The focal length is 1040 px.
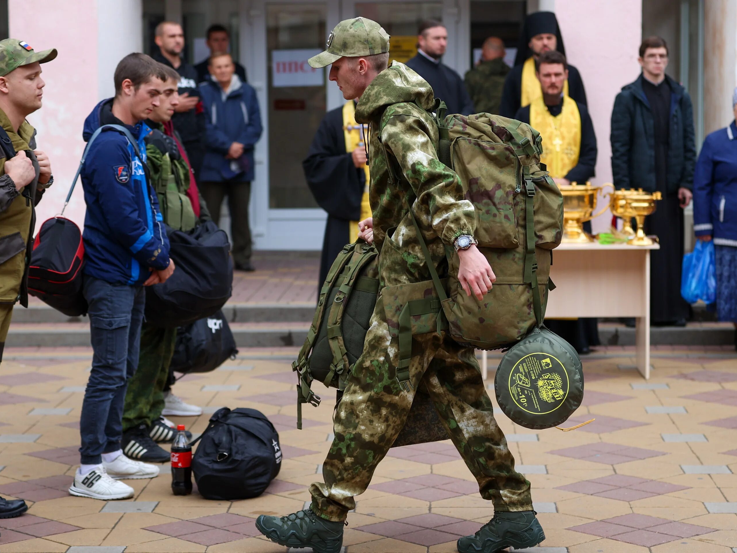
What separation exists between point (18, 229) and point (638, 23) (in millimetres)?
6744

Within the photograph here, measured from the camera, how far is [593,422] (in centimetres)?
635

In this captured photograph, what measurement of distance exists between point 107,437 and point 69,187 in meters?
5.13

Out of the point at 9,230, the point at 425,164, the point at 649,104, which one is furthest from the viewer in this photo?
the point at 649,104

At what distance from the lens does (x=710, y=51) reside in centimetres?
1011

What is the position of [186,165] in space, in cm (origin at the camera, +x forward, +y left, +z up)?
(596, 104, 63)

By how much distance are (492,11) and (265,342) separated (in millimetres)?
5520

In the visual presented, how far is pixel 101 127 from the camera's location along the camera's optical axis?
4.92 metres

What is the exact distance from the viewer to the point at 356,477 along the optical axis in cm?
392

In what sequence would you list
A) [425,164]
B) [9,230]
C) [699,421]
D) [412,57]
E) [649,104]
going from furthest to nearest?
[412,57] > [649,104] > [699,421] > [9,230] > [425,164]

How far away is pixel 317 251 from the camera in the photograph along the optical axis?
12.2m

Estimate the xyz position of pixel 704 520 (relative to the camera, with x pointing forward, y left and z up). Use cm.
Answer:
(450, -144, -104)

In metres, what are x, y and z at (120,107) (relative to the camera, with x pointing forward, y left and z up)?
(5.03, 1.20, 0.82)

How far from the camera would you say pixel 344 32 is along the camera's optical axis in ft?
12.5

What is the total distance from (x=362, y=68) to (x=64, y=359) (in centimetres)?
523

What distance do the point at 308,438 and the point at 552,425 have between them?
2.46m

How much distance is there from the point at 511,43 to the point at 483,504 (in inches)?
324

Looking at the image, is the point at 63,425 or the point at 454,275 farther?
the point at 63,425

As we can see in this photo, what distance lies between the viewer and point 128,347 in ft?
17.1

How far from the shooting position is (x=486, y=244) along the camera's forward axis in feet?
11.9

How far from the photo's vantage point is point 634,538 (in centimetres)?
429

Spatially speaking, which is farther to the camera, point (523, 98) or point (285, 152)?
point (285, 152)

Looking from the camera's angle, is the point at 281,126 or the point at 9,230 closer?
the point at 9,230
